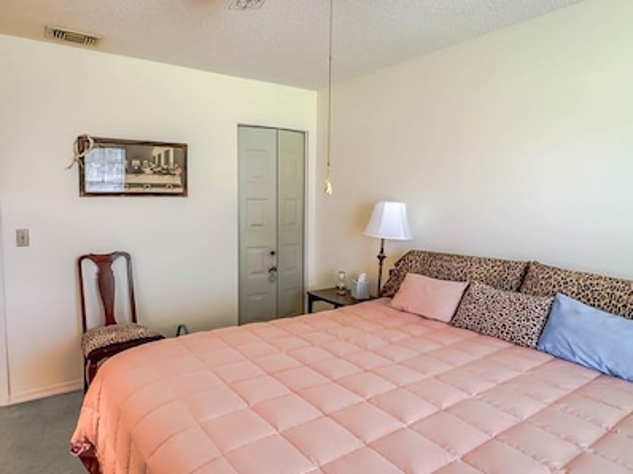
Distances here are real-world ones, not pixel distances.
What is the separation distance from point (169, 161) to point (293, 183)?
1.26m

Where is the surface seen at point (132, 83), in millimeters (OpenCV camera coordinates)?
(-1363, -1133, 2945)

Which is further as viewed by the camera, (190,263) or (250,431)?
(190,263)

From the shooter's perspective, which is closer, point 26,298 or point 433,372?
point 433,372

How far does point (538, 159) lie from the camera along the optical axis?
8.15 feet

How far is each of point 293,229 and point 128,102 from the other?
6.08ft

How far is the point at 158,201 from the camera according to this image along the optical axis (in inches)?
125

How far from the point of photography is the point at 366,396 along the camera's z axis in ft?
4.94

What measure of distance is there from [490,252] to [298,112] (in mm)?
2150

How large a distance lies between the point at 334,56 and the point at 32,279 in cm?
262

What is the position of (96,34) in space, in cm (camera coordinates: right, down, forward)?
(-138, -127, 248)

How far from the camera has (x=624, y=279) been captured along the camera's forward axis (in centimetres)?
218

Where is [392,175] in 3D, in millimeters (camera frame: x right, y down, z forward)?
(587, -490, 3316)

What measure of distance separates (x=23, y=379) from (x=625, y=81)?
3.99 meters

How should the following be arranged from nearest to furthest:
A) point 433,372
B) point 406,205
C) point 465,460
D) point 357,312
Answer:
point 465,460, point 433,372, point 357,312, point 406,205

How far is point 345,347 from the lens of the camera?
199cm

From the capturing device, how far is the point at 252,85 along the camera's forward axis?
139 inches

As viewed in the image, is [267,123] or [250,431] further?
[267,123]

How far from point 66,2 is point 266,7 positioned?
104 cm

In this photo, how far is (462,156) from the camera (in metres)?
2.85

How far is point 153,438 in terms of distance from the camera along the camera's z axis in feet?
4.13

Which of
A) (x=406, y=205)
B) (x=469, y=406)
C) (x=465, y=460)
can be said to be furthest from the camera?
(x=406, y=205)

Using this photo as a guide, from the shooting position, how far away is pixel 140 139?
303cm
